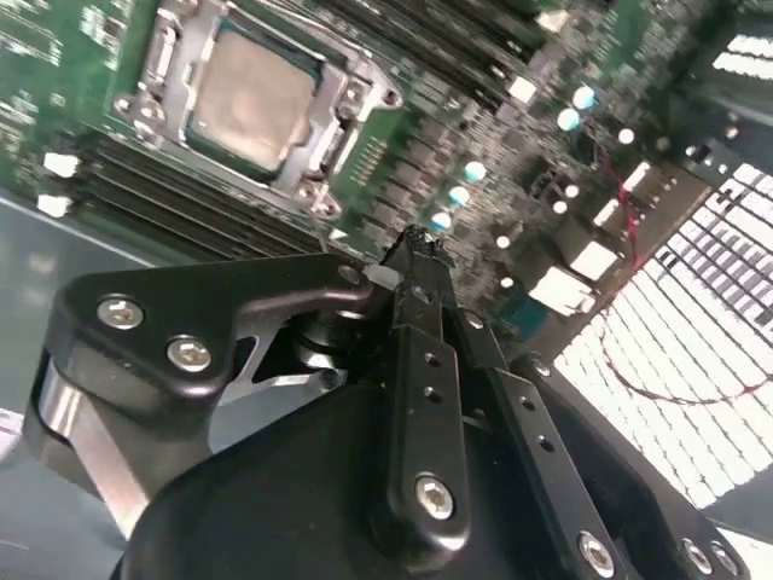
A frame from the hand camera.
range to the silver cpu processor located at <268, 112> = 7.4 inches
